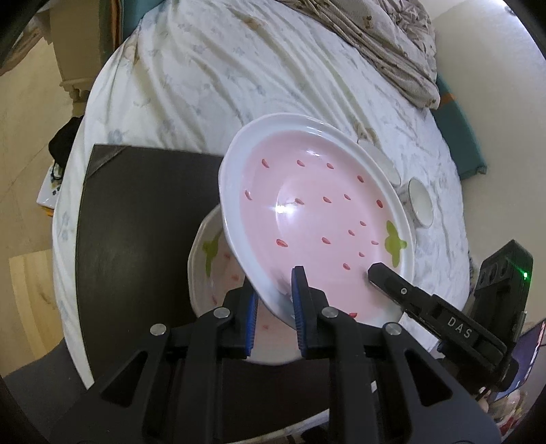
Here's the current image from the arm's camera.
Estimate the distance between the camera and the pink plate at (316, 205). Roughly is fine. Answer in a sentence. I'd estimate 0.16m.
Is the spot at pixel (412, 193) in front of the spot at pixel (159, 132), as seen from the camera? No.
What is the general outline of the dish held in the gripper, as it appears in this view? Oval
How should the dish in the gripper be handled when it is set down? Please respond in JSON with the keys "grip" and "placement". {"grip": "firm but gentle, holding the rim", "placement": "lower slowly and release only once it is supported"}
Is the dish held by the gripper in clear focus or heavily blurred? In clear focus
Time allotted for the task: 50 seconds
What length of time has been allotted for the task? 50 seconds
